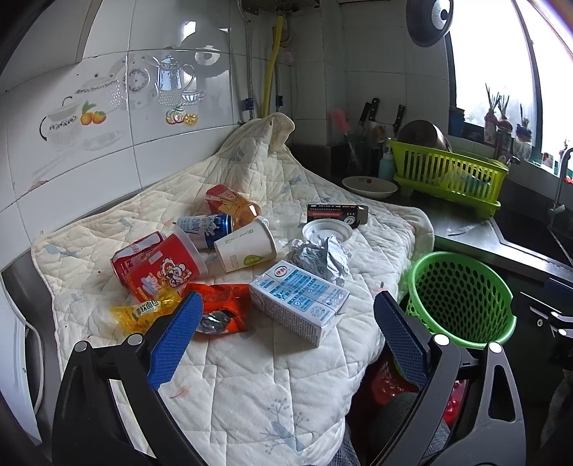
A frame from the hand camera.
**Please tell me how long the white paper cup at (249, 245) is. Tell me briefly.**
It's 87 mm long.

**Hey, how wide's the white paper cup at (249, 245)? Tell me briefly.**
60 mm or so.

**Work out whether the yellow wrapper at (136, 319) or the quilted cream cloth at (255, 397) is the more distant one. Tell me briefly.**
The yellow wrapper sits farther back.

